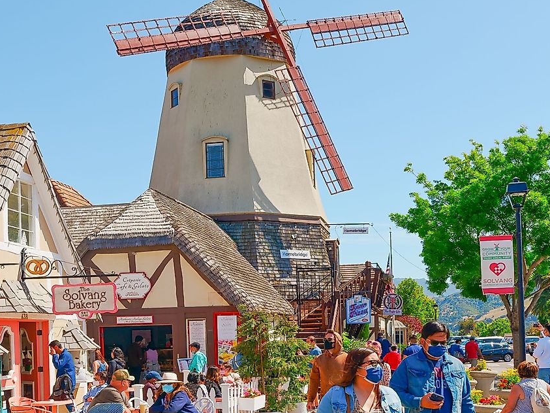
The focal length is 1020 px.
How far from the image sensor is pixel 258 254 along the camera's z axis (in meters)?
34.3

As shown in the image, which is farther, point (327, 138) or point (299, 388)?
point (327, 138)

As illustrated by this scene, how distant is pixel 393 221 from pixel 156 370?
1806 centimetres

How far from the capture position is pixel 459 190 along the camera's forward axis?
127 feet

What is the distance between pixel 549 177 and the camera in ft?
124

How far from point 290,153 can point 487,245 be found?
18607 mm

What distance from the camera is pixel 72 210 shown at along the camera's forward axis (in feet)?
101

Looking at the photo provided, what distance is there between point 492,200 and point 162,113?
12710 millimetres

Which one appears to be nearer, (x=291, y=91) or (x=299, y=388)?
(x=299, y=388)

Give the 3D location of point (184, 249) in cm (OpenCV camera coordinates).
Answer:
(-234, 109, 2644)

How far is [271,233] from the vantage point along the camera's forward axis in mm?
34823

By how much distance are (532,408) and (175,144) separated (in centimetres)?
2760

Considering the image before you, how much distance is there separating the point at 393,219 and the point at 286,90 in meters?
7.34

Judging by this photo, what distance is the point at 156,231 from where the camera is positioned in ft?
87.7

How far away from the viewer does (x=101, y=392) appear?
44.8 feet

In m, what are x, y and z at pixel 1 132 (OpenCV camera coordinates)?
(-4.65, -1.27, 17.12)

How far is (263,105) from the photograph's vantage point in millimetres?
36022

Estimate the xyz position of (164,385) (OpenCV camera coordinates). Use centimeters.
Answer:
(-146, 234, 1352)

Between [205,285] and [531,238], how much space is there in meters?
15.5

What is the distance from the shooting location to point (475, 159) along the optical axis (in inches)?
1533
